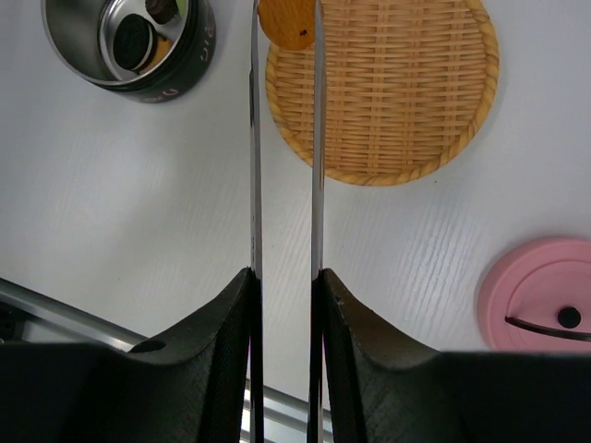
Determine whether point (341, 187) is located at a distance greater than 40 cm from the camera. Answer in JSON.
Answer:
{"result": false}
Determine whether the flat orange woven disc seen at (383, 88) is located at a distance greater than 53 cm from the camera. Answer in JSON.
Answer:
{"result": false}
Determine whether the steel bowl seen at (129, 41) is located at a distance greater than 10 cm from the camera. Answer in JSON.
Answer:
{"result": true}
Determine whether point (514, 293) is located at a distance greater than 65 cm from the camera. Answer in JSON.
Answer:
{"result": false}
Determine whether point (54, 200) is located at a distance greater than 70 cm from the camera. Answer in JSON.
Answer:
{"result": false}
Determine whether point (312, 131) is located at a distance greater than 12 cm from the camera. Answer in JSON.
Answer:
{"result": true}
